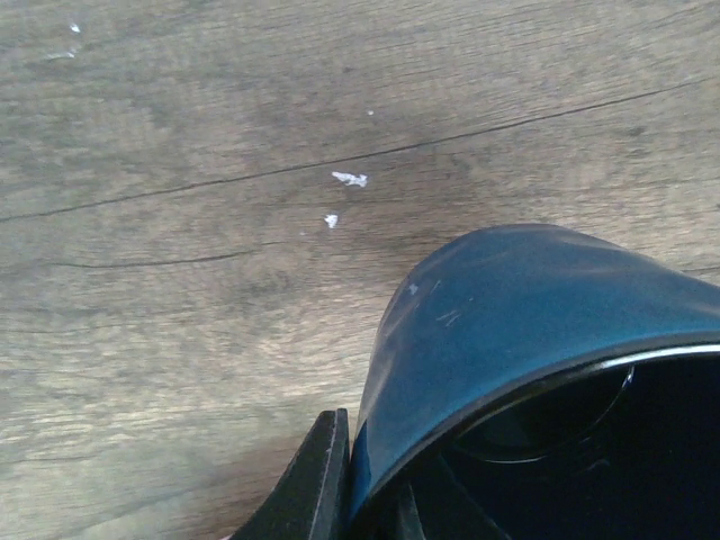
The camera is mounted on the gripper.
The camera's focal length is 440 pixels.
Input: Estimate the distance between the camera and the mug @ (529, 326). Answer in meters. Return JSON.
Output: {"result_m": 0.064}
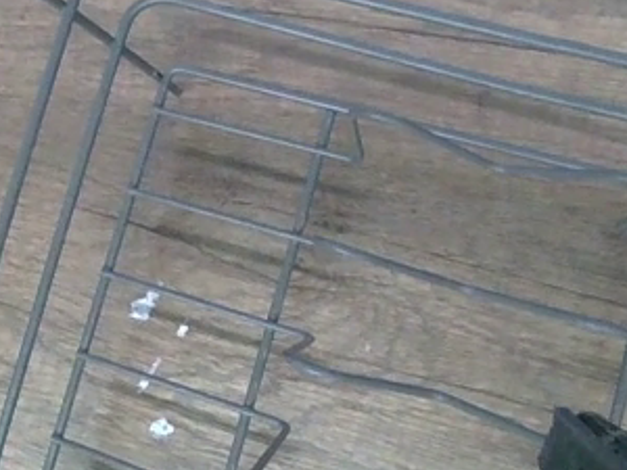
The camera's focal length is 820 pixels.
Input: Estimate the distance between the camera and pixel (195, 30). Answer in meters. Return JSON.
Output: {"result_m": 0.306}
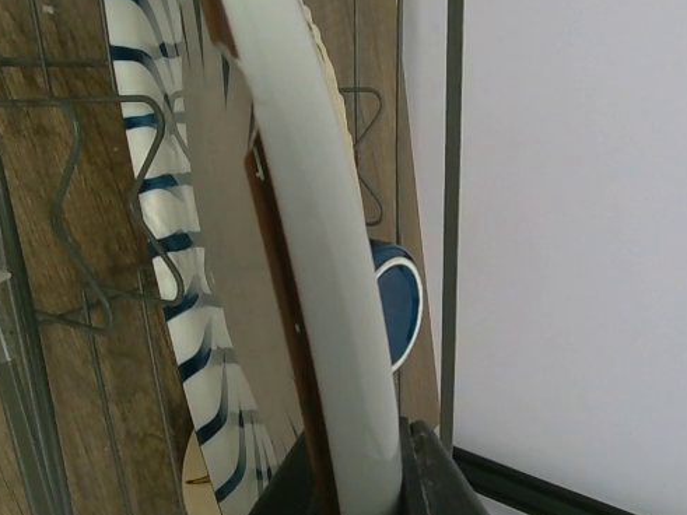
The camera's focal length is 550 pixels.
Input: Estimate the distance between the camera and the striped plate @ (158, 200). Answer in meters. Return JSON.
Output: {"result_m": 0.198}
